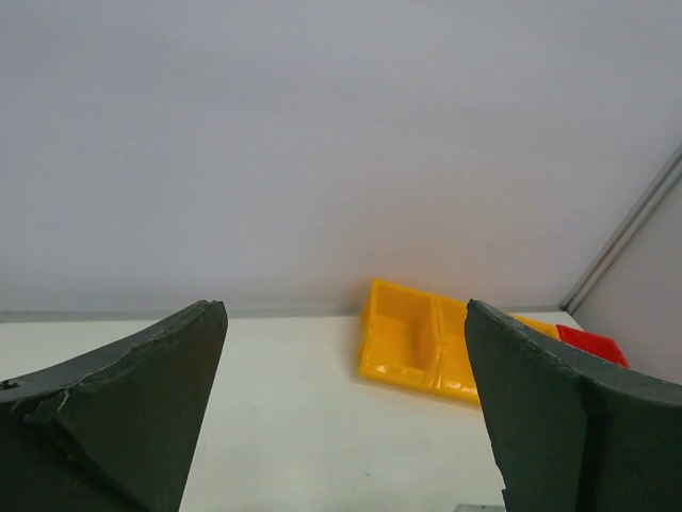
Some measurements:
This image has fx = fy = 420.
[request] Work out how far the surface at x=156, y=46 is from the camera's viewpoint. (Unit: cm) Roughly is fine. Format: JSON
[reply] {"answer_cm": 46}
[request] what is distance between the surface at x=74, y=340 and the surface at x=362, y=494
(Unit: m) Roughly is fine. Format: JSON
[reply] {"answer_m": 0.46}
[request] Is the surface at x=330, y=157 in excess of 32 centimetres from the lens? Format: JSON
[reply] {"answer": true}
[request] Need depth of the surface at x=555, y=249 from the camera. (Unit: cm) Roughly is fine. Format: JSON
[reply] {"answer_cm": 87}
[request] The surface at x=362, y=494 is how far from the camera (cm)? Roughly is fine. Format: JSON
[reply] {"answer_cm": 53}
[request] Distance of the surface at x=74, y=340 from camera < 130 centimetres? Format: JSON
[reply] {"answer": true}
